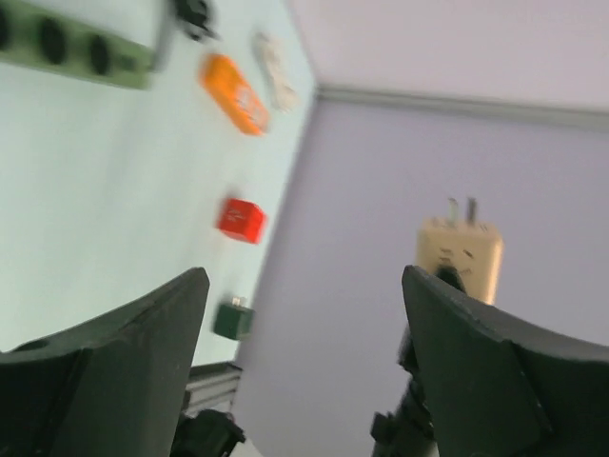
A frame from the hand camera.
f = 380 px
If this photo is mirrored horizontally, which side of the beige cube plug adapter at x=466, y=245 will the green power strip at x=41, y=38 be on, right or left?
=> right
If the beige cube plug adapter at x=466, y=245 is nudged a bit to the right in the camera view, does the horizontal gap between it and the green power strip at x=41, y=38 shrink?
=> no
